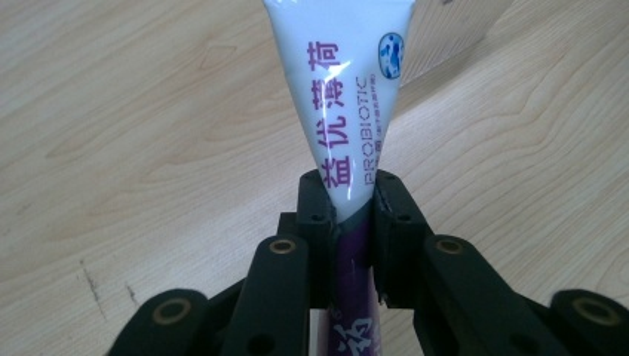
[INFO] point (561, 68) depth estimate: 0.228 m
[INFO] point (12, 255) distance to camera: 0.216 m
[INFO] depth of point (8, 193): 0.225 m
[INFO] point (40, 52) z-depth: 0.247 m
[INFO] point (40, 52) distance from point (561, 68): 0.389 m
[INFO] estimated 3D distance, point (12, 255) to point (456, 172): 0.304 m
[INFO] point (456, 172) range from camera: 0.216 m
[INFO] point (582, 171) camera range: 0.213 m
